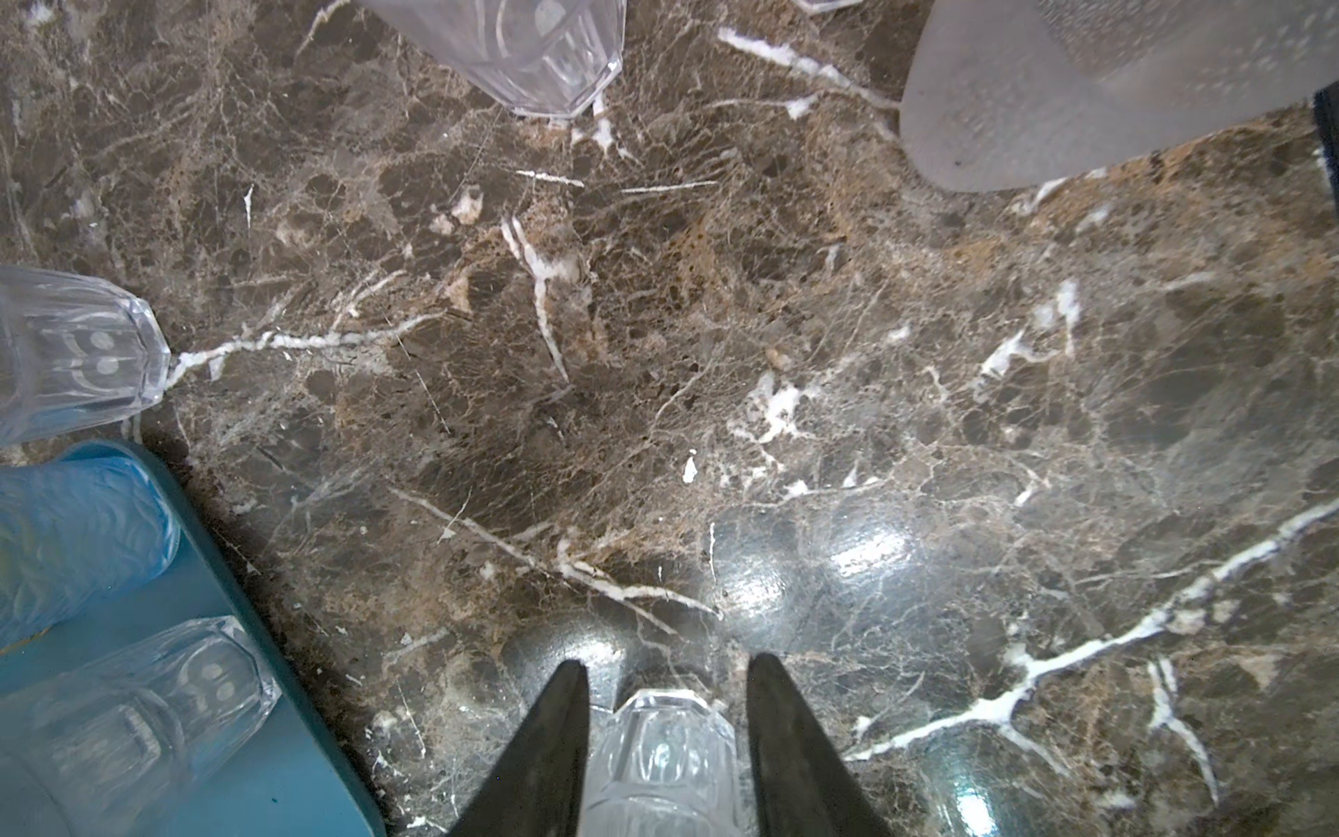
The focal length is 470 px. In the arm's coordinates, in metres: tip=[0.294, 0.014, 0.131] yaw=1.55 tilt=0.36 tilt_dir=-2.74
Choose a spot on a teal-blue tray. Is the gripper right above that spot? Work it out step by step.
Teal-blue tray: pixel (286, 789)
Where the gripper would land: (705, 493)
Error right in the picture ≈ -0.235 m
Error up in the picture ≈ -0.171 m
Picture right, in the arm's axes = (cos(yaw), sin(yaw)) = (cos(1.55), sin(1.55)) = (0.021, 1.000)
Picture up, in the arm's axes = (-sin(yaw), cos(yaw)) = (-1.000, 0.021)
Move = error right × picture right + error up × picture up = -0.235 × (0.021, 1.000) + (-0.171) × (-1.000, 0.021) = (0.166, -0.239) m
New position = tip + move = (0.294, 0.014) + (0.166, -0.239) = (0.460, -0.225) m
Distance to move = √(0.166² + (-0.239)²) = 0.291 m
Lined up (within 0.02 m)? 0.291 ≥ 0.02, so no
